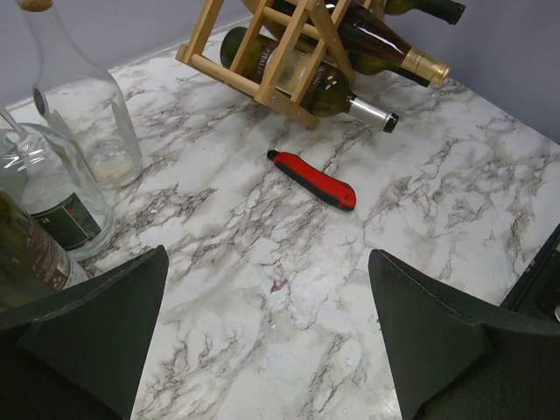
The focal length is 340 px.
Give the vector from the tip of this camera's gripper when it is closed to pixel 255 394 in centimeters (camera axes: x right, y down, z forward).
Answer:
(-2.3, 17.2, 21.3)

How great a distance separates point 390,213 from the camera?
508mm

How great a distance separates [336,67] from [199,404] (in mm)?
470

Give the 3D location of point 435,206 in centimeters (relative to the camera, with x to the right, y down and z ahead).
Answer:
(23.4, -1.3, 52.4)

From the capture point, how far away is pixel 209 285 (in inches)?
16.59

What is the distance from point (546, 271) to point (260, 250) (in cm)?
40.5

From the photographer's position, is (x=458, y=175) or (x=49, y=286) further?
(x=458, y=175)

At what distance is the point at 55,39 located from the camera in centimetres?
33.3

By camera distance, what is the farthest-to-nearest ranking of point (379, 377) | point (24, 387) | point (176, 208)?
point (176, 208), point (379, 377), point (24, 387)

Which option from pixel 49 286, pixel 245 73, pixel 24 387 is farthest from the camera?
pixel 245 73

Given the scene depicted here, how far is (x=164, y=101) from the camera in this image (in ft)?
1.94

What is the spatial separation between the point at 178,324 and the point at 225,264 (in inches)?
3.55

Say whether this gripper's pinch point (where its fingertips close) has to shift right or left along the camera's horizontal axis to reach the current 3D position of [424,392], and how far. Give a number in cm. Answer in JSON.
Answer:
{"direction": "right", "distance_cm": 4.6}

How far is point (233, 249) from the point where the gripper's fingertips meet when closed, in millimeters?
308

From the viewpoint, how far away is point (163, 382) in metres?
0.36

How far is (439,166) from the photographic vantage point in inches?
22.42

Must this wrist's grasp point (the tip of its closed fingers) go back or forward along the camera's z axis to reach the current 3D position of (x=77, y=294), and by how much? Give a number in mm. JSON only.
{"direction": "back", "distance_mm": 56}

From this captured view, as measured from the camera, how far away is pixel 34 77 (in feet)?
1.82

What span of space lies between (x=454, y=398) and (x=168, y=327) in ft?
1.20

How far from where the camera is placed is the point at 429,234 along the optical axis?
1.622 feet

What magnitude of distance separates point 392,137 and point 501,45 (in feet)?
1.00

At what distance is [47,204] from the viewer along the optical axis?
328 mm

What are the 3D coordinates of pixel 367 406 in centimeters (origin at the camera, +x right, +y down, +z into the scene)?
(9.2, 20.7, 36.6)

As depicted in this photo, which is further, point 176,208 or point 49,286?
point 176,208

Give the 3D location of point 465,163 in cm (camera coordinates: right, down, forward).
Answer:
(31.2, -8.7, 58.1)

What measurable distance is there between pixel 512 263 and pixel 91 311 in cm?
54.4
